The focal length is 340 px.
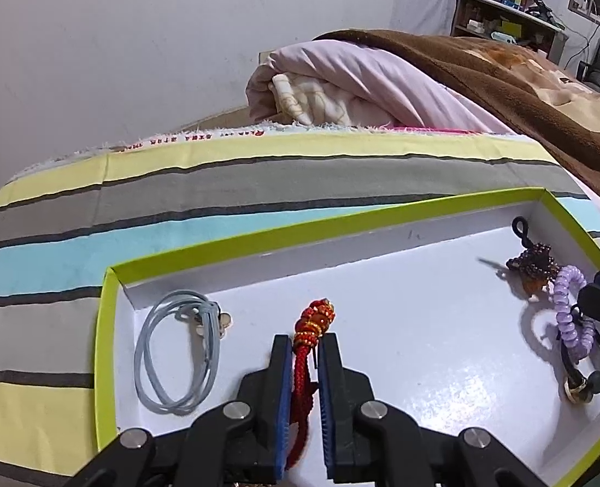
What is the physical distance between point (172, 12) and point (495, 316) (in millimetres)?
1155

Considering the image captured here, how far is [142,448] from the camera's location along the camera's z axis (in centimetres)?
5.6

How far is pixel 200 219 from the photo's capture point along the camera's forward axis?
0.201m

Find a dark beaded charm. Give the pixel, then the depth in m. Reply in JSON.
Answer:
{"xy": [529, 262], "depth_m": 0.165}

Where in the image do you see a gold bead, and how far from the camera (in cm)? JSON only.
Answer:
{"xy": [578, 382], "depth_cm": 12.0}

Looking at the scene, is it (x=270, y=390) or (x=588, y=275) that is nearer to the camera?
(x=270, y=390)

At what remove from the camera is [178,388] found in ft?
0.424

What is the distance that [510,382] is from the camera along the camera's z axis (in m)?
0.133

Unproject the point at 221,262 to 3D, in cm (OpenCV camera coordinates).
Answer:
(-3.6, 0.9, 15.4)

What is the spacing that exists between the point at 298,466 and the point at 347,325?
0.070 meters

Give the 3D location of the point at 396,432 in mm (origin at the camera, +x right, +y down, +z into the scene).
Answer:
(21, 42, 64)

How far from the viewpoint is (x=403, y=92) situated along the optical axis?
43.0 centimetres

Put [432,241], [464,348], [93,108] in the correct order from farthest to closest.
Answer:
[93,108] > [432,241] > [464,348]

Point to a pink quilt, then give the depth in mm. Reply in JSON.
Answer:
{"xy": [352, 90], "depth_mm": 474}

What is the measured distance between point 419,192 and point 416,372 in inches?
5.34

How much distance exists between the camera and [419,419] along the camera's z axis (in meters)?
0.124

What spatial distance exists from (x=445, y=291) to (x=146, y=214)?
0.188m

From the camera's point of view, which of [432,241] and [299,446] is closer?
[299,446]

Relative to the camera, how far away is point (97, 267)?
17.4cm

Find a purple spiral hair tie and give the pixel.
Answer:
[568, 289]

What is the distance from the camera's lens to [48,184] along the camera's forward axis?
0.752 ft
